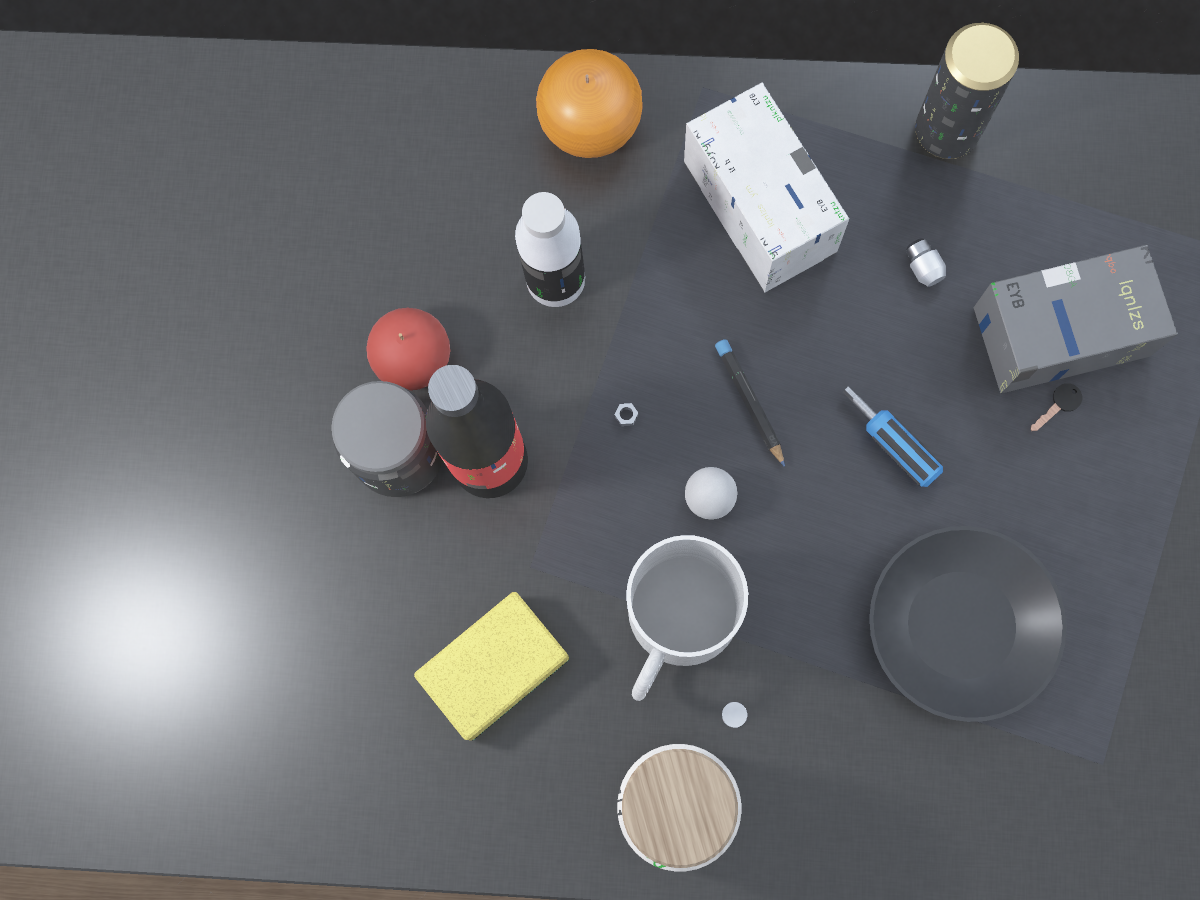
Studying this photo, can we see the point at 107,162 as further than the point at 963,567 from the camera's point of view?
Yes

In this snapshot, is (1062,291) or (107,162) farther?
(107,162)

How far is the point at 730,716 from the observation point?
44.30 inches

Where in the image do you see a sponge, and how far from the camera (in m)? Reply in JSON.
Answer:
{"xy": [491, 667], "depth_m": 1.104}

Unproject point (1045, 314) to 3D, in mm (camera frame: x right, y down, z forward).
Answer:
(331, -101, 1118)

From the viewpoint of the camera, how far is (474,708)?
1.10 m

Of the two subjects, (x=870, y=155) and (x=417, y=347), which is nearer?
(x=417, y=347)

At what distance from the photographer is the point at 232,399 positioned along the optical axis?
1190mm

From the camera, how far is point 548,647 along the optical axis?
1.11 m

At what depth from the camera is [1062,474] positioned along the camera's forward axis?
1.16 meters

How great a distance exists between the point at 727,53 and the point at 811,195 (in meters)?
0.60

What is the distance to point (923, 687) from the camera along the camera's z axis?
3.648ft

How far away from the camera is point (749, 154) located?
44.72 inches

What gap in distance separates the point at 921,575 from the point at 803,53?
0.75 m

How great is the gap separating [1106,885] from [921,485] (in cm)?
31.9

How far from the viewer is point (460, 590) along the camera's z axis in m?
1.15

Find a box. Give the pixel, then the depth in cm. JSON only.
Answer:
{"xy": [764, 187], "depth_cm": 113.0}

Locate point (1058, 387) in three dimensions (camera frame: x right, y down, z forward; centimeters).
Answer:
(35.6, -4.9, 116.7)

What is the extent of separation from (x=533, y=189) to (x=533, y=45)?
0.52m
